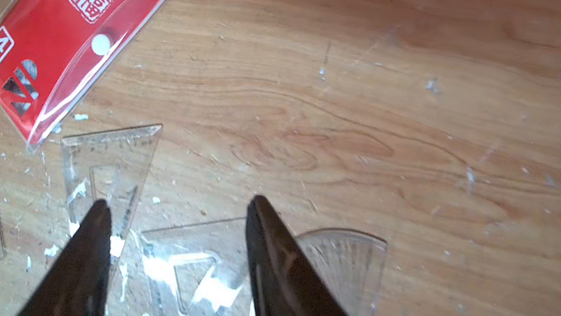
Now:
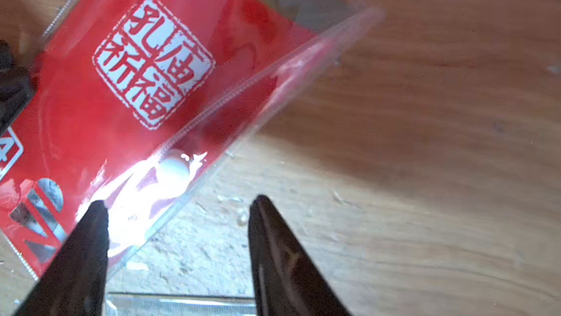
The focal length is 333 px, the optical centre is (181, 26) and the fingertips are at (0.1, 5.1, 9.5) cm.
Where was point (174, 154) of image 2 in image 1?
[103, 37]
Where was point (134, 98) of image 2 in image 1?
[82, 5]
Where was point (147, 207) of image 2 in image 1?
[87, 70]
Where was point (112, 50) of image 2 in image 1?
out of view
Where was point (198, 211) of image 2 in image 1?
[118, 76]
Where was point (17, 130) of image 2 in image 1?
[10, 31]
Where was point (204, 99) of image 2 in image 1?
[120, 3]
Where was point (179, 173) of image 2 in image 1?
[106, 47]
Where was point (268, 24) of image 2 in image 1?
out of view
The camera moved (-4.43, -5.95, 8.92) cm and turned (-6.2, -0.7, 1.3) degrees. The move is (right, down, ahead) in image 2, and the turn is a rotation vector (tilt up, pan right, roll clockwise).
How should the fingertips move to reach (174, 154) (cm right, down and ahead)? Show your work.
Match in image 1: (103, 37)
Lens distortion: small
Corrected for the turn = (103, 37) rotated by (6.2, 0.7, -1.3) degrees = (107, 3)
Disparity in y = 3 − 154 = -151 px
Pixels from centre = 3 − 26 = -23 px
Depth = (focal length × move down − pixels from centre × move ahead) / disparity = (333 × (-5.95) − (-23) × 8.92) / (-151) = (-1981.35 − (-205.16)) / (-151) = -1776.19 / (-151) = 11.8 cm
Right of the camera ≈ -0.3 cm
Down from the camera ≈ 4.2 cm
From the fingertips = (right, down, depth) − fingertips = (-0.3, 4.2, 11.8) − (0.1, 5.1, 9.5) = (-0.4, -0.9, 2.3) cm
Between the fingers? no
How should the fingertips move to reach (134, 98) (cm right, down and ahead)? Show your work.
Match in image 1: (82, 5)
Lens distortion: small
Corrected for the turn = (82, 5) rotated by (6.2, 0.7, -1.3) degrees = (84, -29)
Disparity in y = -29 − 98 = -127 px
Pixels from centre = -29 − 26 = -55 px
Depth = (focal length × move down − pixels from centre × move ahead) / disparity = (333 × (-5.95) − (-55) × 8.92) / (-127) = (-1981.35 − (-490.6)) / (-127) = -1490.75 / (-127) = 11.7 cm
Right of the camera = (x − centre x) × depth / focal length = (134 − 181) × 11.7 / 333 = -1.7 cm
Down from the camera = (y − centre y) × depth / focal length = (98 − 26) × 11.7 / 333 = 2.5 cm
From the fingertips = (right, down, depth) − fingertips = (-1.7, 2.5, 11.7) − (0.1, 5.1, 9.5) = (-1.8, -2.6, 2.2) cm
Between the fingers? no
